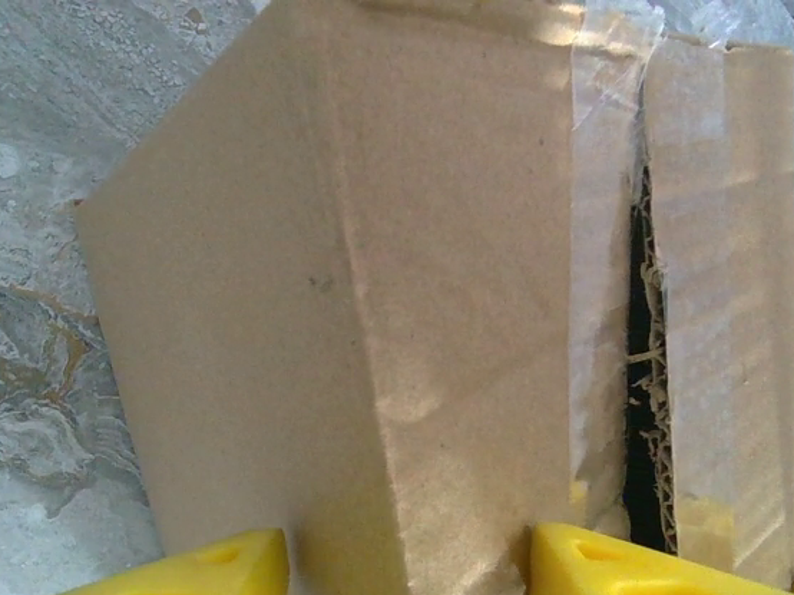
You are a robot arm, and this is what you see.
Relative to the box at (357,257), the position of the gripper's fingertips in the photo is lower.
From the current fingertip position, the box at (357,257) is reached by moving 6 millimeters to the left, 52 millimeters up and 4 millimeters back.
